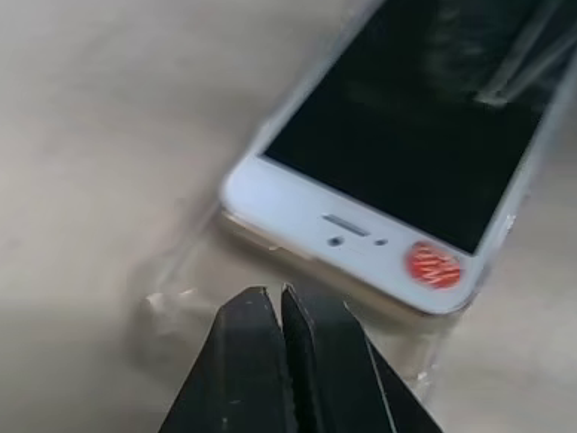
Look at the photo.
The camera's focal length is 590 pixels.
How far back from the lens is the point at (x=139, y=383) in cm? A rough figure will do.
Answer: 11
How far back from the lens is the point at (x=552, y=55) in cm? A rough figure will do.
Answer: 10
How far back from the lens is the point at (x=5, y=154) in cm? A rough figure will do.
Answer: 15
How far back from the lens is the point at (x=369, y=11) in cm? A rough figure will do.
Answer: 17
How far back from the lens is the point at (x=191, y=209) in cm? A rough figure will do.
Answer: 14
How far back from the lens is the point at (x=139, y=240) in cm? A rough figure will do.
Answer: 13
Please report the distance between the lens and the point at (x=396, y=267). (in cm) A rough figure will do.
Answer: 12
